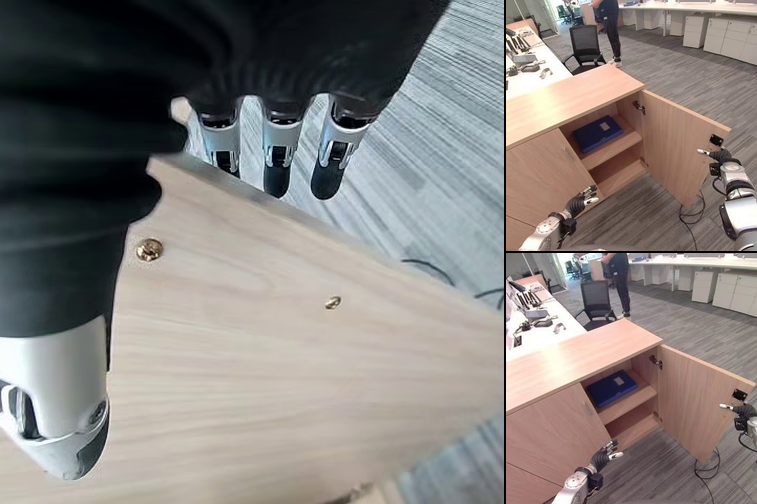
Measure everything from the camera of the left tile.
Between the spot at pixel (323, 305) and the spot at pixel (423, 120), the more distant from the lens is the spot at pixel (423, 120).
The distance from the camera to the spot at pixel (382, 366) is 26.7 cm.
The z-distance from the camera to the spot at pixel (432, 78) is 89.0 cm.
